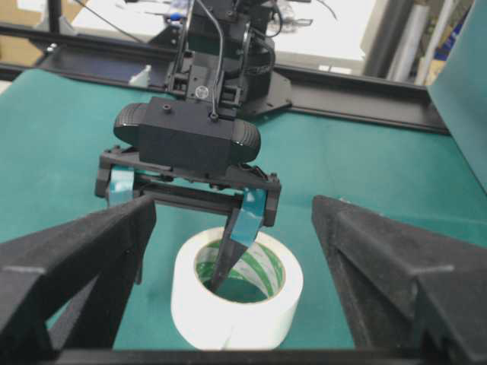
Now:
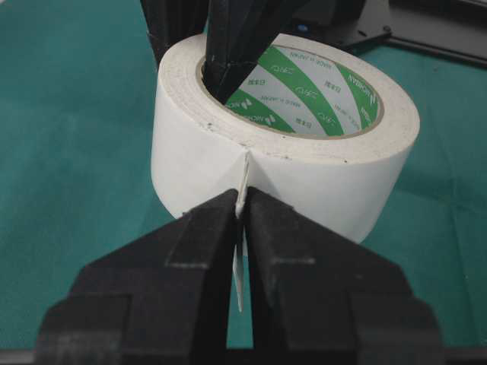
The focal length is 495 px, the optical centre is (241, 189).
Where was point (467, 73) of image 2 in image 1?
[350, 127]
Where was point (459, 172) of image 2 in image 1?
[343, 191]
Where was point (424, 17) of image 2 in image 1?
[318, 91]
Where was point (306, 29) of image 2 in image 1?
[227, 103]
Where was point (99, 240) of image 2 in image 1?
hidden
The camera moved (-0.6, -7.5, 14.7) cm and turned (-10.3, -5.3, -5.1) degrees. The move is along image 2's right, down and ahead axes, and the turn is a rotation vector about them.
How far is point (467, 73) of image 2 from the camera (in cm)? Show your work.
In image 1: (350, 127)
Lens distortion: small
Without the rotation = (350, 127) rotated by (10.3, 5.3, 5.1) degrees = (414, 44)
Disparity in x = 414 - 467 = -53 px
Pixels from centre = 414 - 241 = 173 px
Depth = (focal length × move right - pixels from centre × move ahead) / disparity = (495 × (-0.6) - 173 × 14.7) / (-53) = (-297 - 2543.1) / (-53) = -2840.1 / (-53) = 53.6 cm
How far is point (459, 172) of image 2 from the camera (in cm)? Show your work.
In image 1: (343, 191)
Lens distortion: small
Without the rotation = (343, 191) rotated by (10.3, 5.3, 5.1) degrees = (397, 112)
Disparity in x = 397 - 459 = -62 px
Pixels from centre = 397 - 241 = 156 px
Depth = (focal length × move right - pixels from centre × move ahead) / disparity = (495 × (-0.6) - 156 × 14.7) / (-62) = (-297 - 2293.2) / (-62) = -2590.2 / (-62) = 41.8 cm
